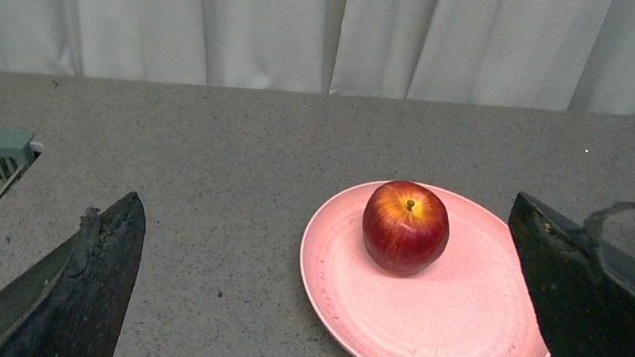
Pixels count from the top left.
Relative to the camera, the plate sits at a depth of 37.6 cm.
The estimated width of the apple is 7.5 cm.
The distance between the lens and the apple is 38.3 cm.
